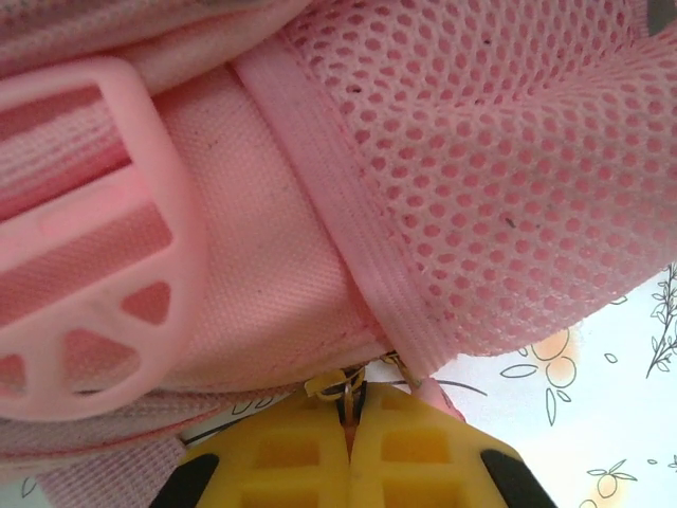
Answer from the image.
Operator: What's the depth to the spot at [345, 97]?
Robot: That's 5.7cm.
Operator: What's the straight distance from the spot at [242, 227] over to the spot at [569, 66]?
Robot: I'd say 6.3cm.
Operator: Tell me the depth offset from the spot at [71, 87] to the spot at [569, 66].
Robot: Something like 2.7cm.
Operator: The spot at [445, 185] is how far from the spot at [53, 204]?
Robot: Looks like 4.8cm.
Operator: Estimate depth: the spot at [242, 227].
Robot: It's roughly 5.4cm from the lens.
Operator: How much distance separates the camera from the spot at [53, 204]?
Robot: Approximately 4.1cm.
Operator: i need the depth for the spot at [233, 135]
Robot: 5.6cm or so.
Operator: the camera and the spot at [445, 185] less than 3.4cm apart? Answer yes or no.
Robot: no
